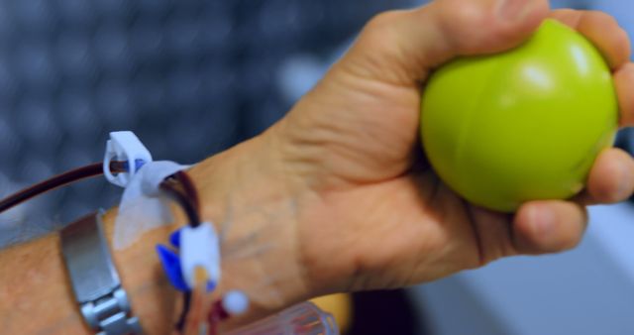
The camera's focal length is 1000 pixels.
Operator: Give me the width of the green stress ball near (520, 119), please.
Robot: 2.7 inches
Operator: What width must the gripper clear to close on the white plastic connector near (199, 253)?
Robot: 0.5 inches
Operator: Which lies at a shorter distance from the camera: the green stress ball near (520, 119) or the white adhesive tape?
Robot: the green stress ball
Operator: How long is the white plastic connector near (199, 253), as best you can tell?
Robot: 0.9 inches
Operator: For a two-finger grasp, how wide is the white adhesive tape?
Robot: 0.9 inches
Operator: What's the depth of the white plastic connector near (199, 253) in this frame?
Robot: 13.8 inches
